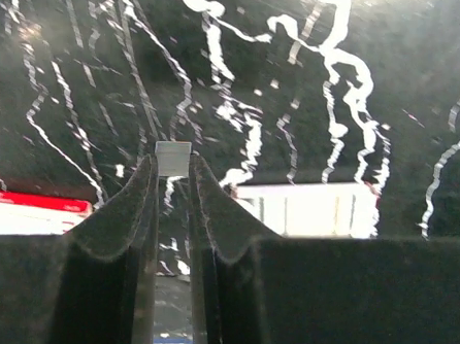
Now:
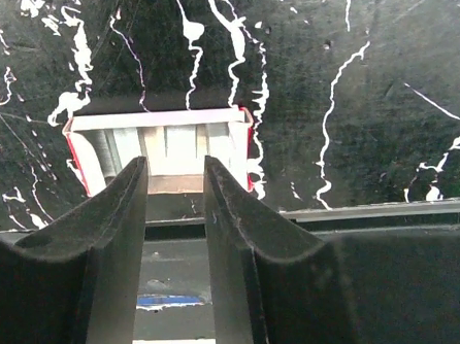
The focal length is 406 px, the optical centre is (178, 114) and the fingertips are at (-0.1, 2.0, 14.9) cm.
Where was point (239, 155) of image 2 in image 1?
[362, 218]
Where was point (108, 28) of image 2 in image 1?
[277, 127]
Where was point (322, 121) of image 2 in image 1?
[426, 193]
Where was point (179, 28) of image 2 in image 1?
[327, 127]
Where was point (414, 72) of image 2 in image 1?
out of view
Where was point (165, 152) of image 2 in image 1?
[302, 215]
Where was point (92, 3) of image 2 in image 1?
[269, 111]
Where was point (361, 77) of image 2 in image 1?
out of view
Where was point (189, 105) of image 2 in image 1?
[325, 180]
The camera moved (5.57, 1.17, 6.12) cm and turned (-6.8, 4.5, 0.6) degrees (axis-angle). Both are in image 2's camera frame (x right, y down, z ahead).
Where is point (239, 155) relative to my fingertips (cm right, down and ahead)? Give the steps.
Match in image 1: (362, 218)
Lens distortion: small
Without the rotation = (362, 218) rotated by (6.8, -4.5, -0.6) degrees = (322, 164)
Shift in x = 322 - 239 = 83 px
Pixels from centre = 322 - 178 = 144 px
Depth = (focal length × move right - pixels from centre × move ahead) / shift = (406 × 5.57 - 144 × 6.12) / 83 = (2261.42 - 881.28) / 83 = 1380.14 / 83 = 16.6 cm
Right of the camera = (x - centre x) × depth / focal length = (239 - 178) × 16.6 / 406 = 2.5 cm
Down from the camera = (y - centre y) × depth / focal length = (155 - 114) × 16.6 / 406 = 1.7 cm
Offset = (right, down, depth) - fingertips = (2.5, 1.7, 16.6) - (-0.1, 2.0, 14.9) = (2.6, -0.3, 1.7) cm
Would closing now pinch that exact spot? maybe
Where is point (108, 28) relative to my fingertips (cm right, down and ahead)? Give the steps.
Match in image 1: (277, 127)
Lens distortion: small
Without the rotation = (277, 127) rotated by (6.8, -4.5, -0.6) degrees = (244, 78)
Shift in x = 244 - 108 = 136 px
Pixels from centre = 244 - 178 = 66 px
Depth = (focal length × move right - pixels from centre × move ahead) / shift = (406 × 5.57 - 66 × 6.12) / 136 = (2261.42 - 403.92) / 136 = 1857.5 / 136 = 13.7 cm
Right of the camera = (x - centre x) × depth / focal length = (108 - 178) × 13.7 / 406 = -2.4 cm
Down from the camera = (y - centre y) × depth / focal length = (28 - 114) × 13.7 / 406 = -2.9 cm
Offset = (right, down, depth) - fingertips = (-2.4, -2.9, 13.7) - (-0.1, 2.0, 14.9) = (-2.3, -4.9, -1.2) cm
Would closing now pinch that exact spot? no
